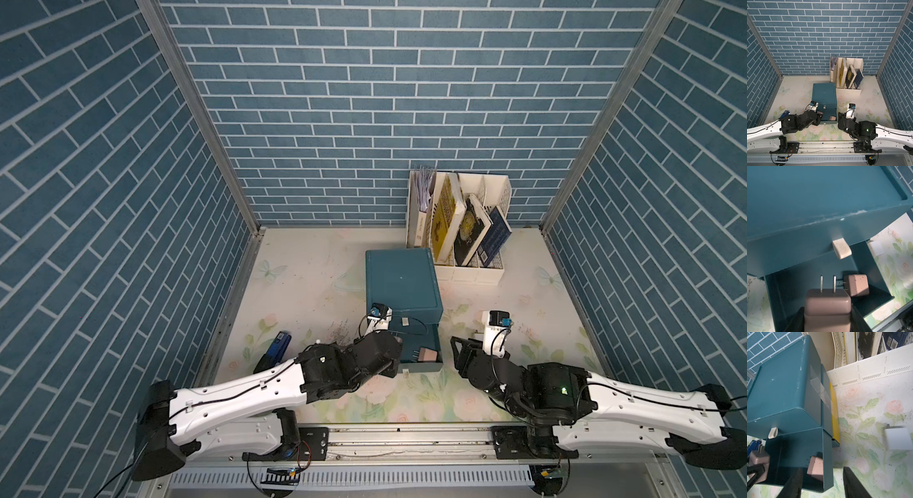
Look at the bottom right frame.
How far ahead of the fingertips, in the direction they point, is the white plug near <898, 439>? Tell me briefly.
Estimated 12.2 cm.
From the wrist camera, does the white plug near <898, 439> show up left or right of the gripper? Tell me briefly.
I'm going with right.
